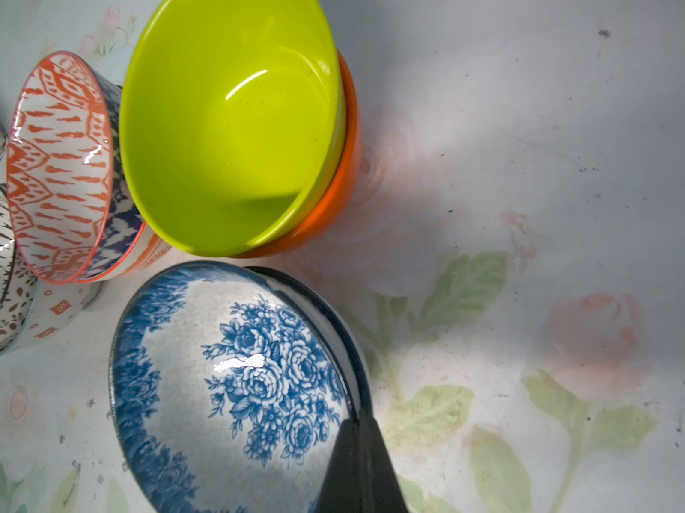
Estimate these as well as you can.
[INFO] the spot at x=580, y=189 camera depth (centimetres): 14.3
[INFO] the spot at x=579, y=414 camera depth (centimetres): 13.3
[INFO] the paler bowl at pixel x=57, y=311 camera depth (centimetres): 21.1
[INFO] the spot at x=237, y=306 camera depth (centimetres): 13.7
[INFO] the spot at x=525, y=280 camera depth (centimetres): 14.7
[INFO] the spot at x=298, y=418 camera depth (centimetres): 13.2
